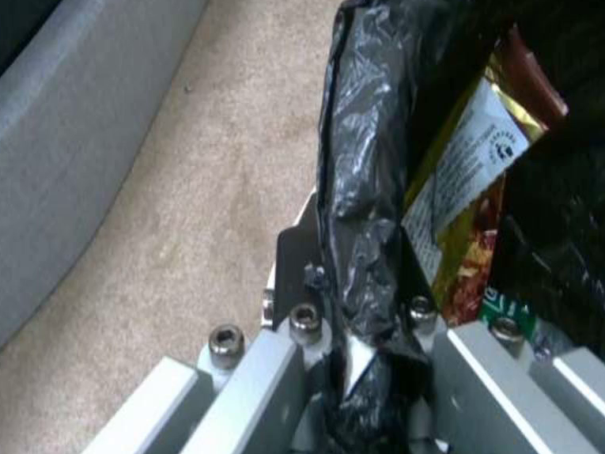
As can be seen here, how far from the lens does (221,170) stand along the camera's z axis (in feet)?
1.825

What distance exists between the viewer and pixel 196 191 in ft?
1.782

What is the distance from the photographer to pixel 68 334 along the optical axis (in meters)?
0.467

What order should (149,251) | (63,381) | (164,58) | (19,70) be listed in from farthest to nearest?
1. (164,58)
2. (149,251)
3. (63,381)
4. (19,70)

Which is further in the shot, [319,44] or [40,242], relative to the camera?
[319,44]

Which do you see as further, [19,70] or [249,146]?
[249,146]

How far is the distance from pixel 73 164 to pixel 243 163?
0.220 meters

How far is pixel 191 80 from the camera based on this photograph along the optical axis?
0.643 metres

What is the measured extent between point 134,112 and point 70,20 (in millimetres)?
139

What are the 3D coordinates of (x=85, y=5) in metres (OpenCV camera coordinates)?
(-0.252, -0.194, 0.432)

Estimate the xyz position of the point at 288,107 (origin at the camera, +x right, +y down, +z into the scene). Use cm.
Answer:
(-2.2, -13.9, 59.7)

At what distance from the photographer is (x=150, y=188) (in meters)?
0.553

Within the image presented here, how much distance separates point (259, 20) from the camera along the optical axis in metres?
0.697

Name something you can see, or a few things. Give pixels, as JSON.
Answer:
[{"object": "yellow-brown wrapper", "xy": [471, 193]}]

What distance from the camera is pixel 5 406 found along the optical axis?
17.11 inches

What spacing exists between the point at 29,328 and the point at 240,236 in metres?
0.284

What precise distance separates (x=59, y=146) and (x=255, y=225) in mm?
242

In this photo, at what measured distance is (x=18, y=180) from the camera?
1.291 ft
